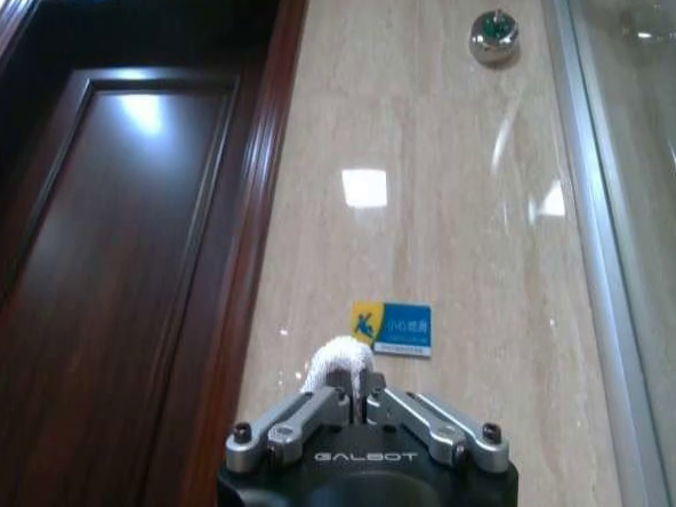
### Quick one: depth of the spot at (331, 313), in cm?
56.8

### Which lies at the greater depth: the spot at (175, 236) or the towel near (340, 362)?
spot at (175, 236)

### From where this photo was taken, how far away is the spot at (608, 41), in cm?
69.1

### Give an estimate of the distance between the towel near (340, 362) and the spot at (331, 313). (in cm)
36.7

